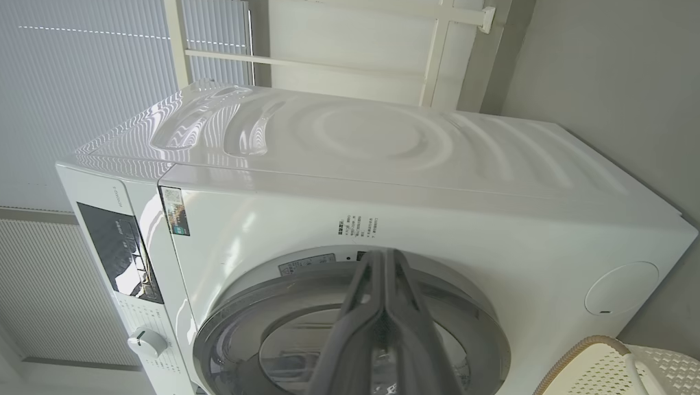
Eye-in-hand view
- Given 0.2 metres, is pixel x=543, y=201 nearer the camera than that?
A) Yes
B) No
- B)
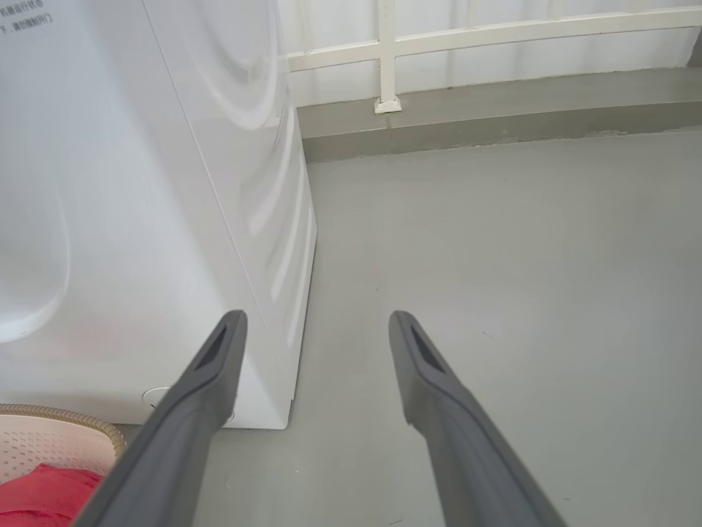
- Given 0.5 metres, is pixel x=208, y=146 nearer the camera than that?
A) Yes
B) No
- A)
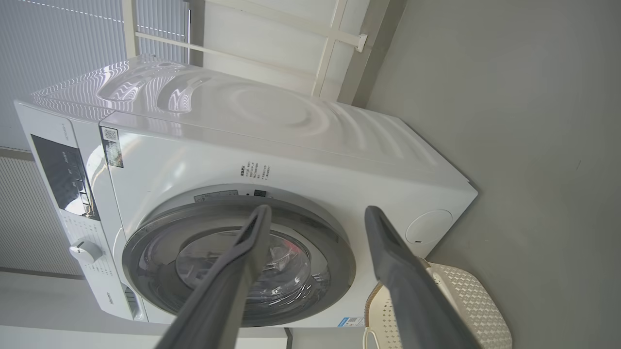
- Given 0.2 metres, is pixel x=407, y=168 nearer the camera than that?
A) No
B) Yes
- A)
